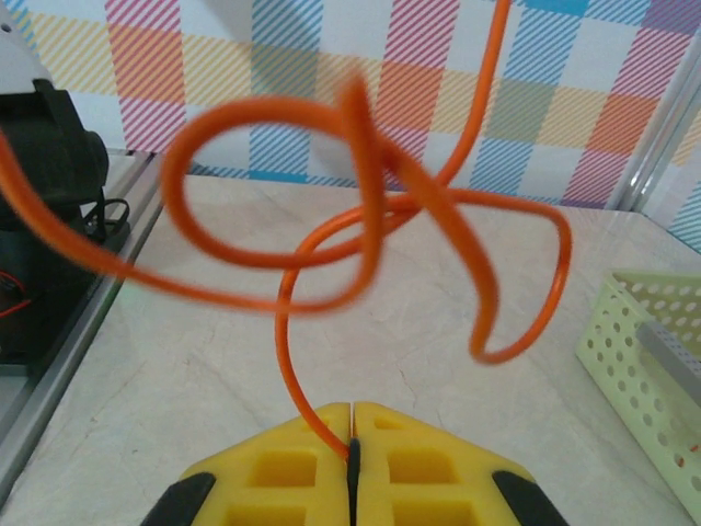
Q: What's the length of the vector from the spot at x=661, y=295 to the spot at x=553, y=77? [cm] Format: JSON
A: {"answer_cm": 39.6}
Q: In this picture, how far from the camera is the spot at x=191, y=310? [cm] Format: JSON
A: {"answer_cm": 35.1}
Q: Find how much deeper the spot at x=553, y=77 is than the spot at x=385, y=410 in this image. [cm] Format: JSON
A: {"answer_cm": 52.8}
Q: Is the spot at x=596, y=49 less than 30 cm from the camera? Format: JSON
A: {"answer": false}
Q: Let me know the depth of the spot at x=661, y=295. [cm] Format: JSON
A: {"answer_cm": 35.1}
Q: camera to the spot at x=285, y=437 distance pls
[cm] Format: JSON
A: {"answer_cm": 7.5}
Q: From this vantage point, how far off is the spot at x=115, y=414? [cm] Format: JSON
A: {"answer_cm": 26.4}
